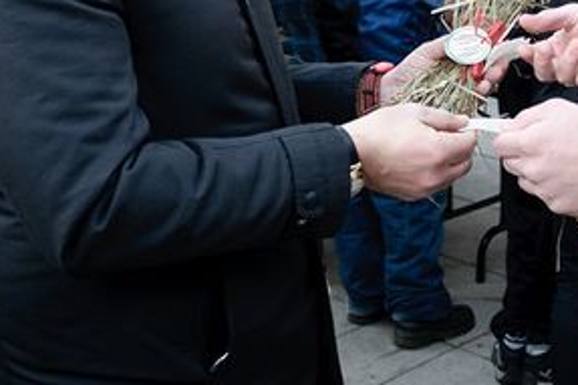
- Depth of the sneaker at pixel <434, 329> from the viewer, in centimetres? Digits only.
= 432.1
